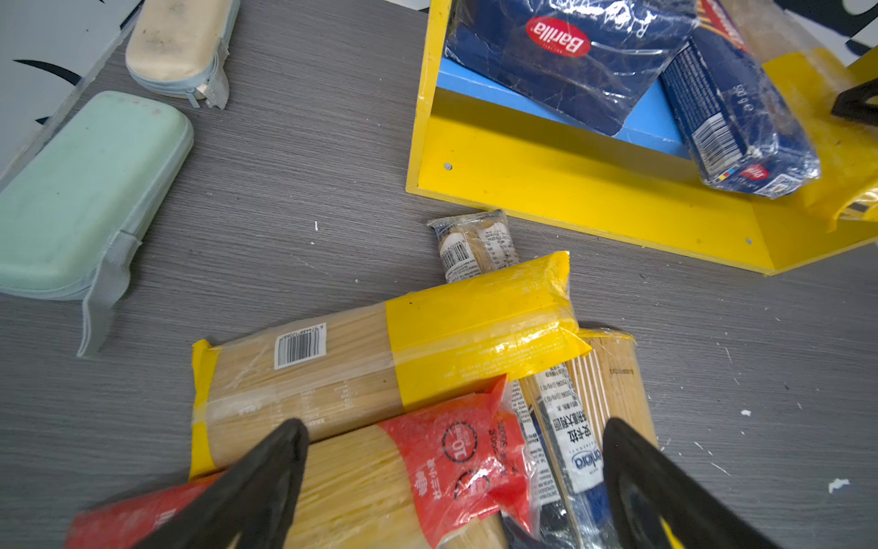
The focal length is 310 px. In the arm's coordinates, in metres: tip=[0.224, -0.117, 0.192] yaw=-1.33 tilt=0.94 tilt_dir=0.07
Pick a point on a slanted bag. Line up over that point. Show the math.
Slanted bag: pixel (178, 44)
Going straight down, the gripper lands at: (406, 431)
Gap right in the image ≈ -0.236 m
Gap up in the image ≈ 0.314 m
Image right, in the arm's axes = (cos(yaw), sin(yaw)) = (cos(-1.33), sin(-1.33)) = (0.238, -0.971)
Image up, in the arm's axes = (-sin(yaw), cos(yaw)) = (0.971, 0.238)
Move = gap right × image right + gap up × image up = -0.236 × (0.238, -0.971) + 0.314 × (0.971, 0.238) = (0.249, 0.304) m
New position = tip + move = (0.224, -0.117) + (0.249, 0.304) = (0.473, 0.187) m
Distance to move = √(0.249² + 0.304²) = 0.393 m
Lined up before the move (within 0.02 m)? 0.393 ≥ 0.02, so no
